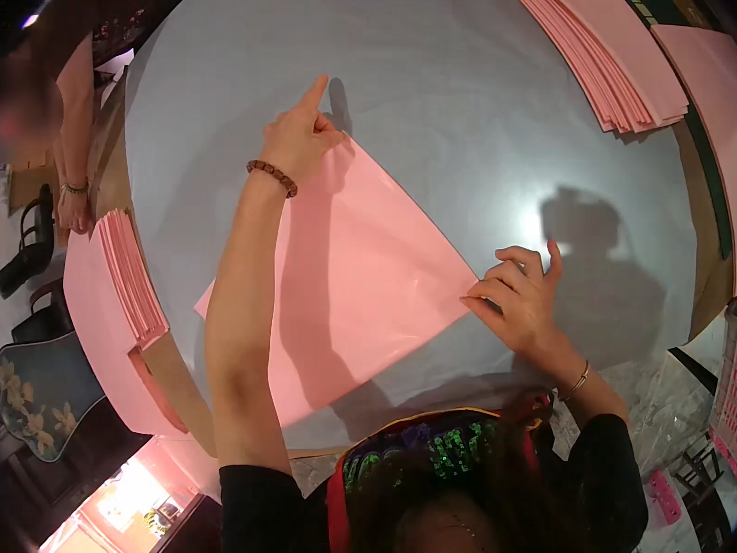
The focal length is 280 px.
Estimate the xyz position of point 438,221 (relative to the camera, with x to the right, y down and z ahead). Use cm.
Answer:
(7.4, -5.9, 29.2)

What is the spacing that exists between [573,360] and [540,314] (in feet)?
0.251

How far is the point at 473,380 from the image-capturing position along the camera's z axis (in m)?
0.328

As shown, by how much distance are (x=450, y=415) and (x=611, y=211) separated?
29.9 centimetres

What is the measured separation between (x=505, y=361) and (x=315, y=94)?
37.5 cm

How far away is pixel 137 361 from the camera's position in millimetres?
524

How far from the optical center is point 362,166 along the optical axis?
11.54 inches

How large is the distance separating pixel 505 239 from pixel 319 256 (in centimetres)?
21.1

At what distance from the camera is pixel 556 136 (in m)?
0.233

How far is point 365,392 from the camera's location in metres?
0.367

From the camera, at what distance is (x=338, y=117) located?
0.953 feet

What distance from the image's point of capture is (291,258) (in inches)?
13.46

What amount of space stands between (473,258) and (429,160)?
11.6 centimetres

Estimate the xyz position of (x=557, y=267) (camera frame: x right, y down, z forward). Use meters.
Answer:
(0.207, -0.011, 0.261)

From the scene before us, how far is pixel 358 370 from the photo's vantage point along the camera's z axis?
34.6 cm

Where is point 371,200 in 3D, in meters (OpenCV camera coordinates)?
(0.003, -0.083, 0.300)

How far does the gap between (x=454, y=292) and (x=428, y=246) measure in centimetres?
5.9

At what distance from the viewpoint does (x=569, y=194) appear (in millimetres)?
243
